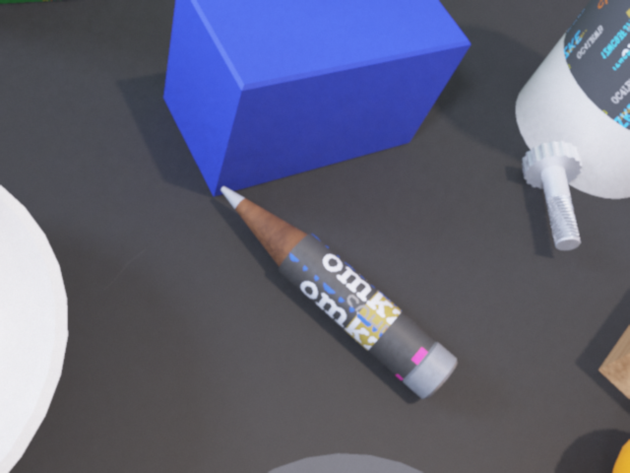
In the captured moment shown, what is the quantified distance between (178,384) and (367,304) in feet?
0.217

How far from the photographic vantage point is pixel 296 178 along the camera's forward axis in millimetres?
262

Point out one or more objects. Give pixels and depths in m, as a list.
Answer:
- block (303, 81): 0.210 m
- marker (350, 301): 0.221 m

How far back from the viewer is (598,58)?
26.6 centimetres

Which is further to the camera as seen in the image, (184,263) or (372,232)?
(372,232)

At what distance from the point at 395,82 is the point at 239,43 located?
61mm

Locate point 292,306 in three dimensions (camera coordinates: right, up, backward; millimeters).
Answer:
(-8, -25, -233)

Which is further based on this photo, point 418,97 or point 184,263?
point 418,97

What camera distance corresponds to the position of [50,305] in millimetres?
181

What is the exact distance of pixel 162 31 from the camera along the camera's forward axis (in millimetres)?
283

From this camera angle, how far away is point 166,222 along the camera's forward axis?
0.775 feet

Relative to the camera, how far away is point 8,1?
266 mm

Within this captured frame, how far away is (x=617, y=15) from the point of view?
255mm

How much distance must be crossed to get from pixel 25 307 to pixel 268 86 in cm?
9.7

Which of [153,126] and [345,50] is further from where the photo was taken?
[153,126]

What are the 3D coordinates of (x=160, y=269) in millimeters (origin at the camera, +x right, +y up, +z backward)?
(-53, -11, -226)

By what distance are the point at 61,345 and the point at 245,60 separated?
99 millimetres

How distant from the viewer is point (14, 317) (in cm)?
19.1
